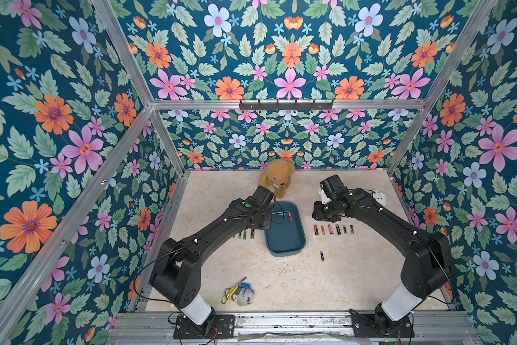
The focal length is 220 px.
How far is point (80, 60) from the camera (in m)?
0.652
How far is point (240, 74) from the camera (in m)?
0.869
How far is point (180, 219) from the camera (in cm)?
103.6
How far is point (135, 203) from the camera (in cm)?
90.0
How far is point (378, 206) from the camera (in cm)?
58.1
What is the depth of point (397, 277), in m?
0.867
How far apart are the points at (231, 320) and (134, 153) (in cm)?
74.6
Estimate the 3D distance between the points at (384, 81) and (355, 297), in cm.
85.7
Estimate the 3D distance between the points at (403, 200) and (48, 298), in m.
1.405
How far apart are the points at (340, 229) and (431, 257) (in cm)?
48.5
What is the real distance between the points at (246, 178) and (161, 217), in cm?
46.9
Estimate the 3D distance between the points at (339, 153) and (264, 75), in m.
0.565
